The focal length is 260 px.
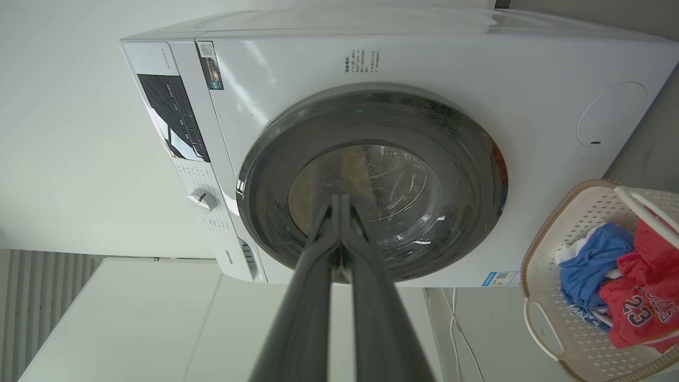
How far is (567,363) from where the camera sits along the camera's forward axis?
416 mm

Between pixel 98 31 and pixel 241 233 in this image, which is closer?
pixel 241 233

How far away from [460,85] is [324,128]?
207 mm

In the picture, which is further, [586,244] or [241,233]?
[241,233]

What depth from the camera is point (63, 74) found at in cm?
81.8

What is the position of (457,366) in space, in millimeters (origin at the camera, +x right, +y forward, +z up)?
(557, 1181, -835)

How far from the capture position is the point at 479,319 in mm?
1006

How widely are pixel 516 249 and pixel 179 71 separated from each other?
29.82 inches

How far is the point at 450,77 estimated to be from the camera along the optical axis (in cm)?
37.1

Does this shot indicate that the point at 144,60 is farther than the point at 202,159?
No

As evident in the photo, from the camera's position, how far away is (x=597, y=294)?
430mm

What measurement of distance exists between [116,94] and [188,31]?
0.720 metres

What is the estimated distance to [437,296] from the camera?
140.2 cm

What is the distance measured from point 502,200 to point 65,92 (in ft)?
4.348

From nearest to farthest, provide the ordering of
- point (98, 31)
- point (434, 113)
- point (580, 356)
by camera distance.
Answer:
point (434, 113) < point (580, 356) < point (98, 31)

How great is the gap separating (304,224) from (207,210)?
20.3 centimetres

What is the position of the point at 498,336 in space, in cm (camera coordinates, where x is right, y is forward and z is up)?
(55.3, 87.2, -51.5)

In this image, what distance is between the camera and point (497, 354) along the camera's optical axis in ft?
2.869

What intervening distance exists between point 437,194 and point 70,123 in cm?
126.9

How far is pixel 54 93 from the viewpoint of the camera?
0.855 m

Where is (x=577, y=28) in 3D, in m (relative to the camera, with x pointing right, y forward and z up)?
(0.382, 0.396, 0.250)

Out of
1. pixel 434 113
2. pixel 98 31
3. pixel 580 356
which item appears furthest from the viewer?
pixel 98 31

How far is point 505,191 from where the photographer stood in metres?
0.438
